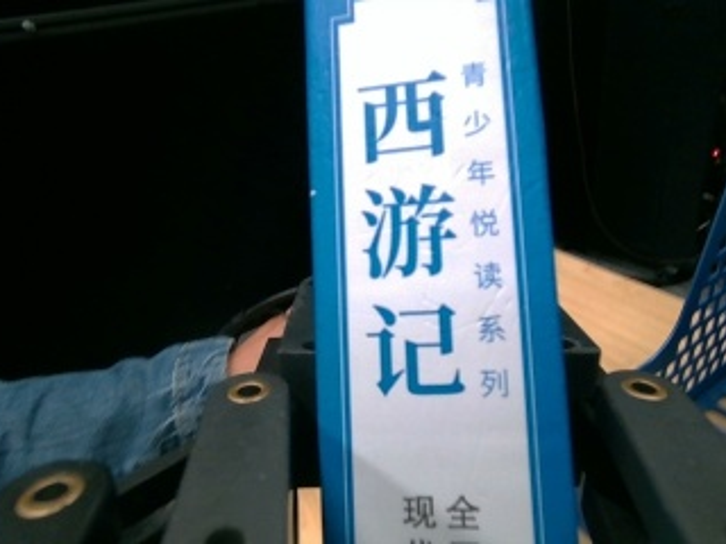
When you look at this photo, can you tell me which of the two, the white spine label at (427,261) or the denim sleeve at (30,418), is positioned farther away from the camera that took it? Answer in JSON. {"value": "denim sleeve"}
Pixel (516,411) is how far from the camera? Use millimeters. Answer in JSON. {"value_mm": 65}
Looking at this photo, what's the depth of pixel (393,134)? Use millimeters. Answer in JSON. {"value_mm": 70}
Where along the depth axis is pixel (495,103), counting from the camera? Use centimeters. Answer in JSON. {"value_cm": 6.8}
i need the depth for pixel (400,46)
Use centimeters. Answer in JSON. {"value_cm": 7.0}
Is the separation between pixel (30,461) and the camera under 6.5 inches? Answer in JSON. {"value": false}
